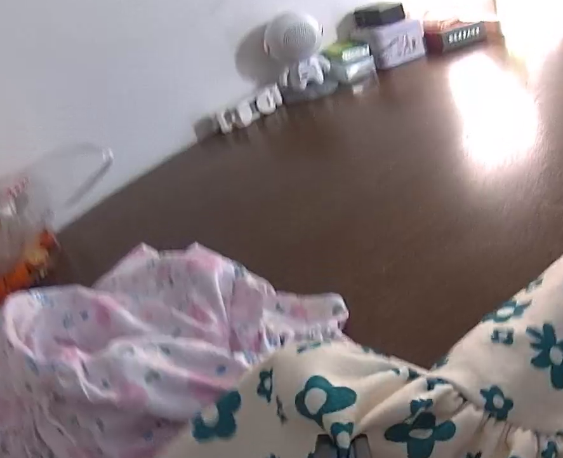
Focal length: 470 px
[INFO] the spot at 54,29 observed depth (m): 0.548
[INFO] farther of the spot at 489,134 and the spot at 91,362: spot at 489,134
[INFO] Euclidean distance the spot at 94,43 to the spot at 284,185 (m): 0.360
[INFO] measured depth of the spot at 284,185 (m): 0.471
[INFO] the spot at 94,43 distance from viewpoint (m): 0.582
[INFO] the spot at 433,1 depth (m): 0.760
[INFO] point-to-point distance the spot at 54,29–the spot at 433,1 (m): 0.619
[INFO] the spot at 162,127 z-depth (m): 0.669
